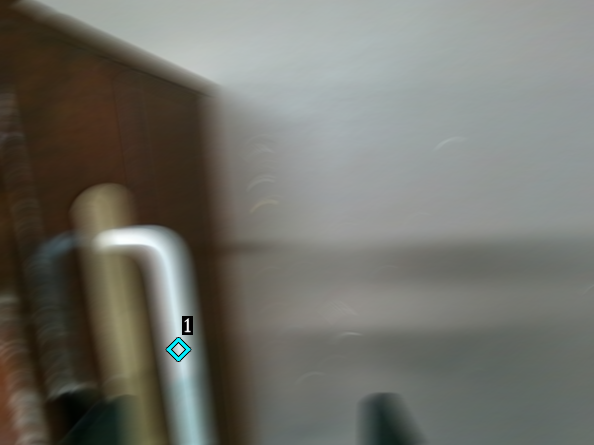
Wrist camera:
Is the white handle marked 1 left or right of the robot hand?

left

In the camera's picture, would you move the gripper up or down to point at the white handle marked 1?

up

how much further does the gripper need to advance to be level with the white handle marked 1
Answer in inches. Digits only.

0.9

